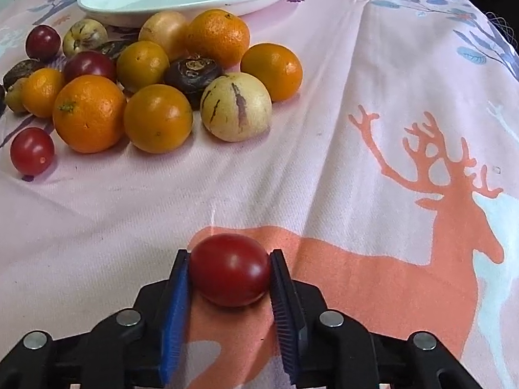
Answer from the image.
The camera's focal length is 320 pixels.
A gripper starting at the camera moves straight at a fixed speed. Which of the small red tomato located at [230, 268] or the orange located at [88, 111] takes more time to reach?

the orange

Someone ordered these by distance from the lens, farthest first: the orange located at [88, 111], then the small red tomato located at [230, 268]. Is that correct or wrong?

correct

Suppose the picture is rotated 270 degrees counterclockwise. Is the orange located at [88, 111] then in the bottom or top half?

top

On a mirror-reversed display of this view, which side of the orange located at [88, 111] would the small red tomato located at [230, 268] show up on, right or left?

left

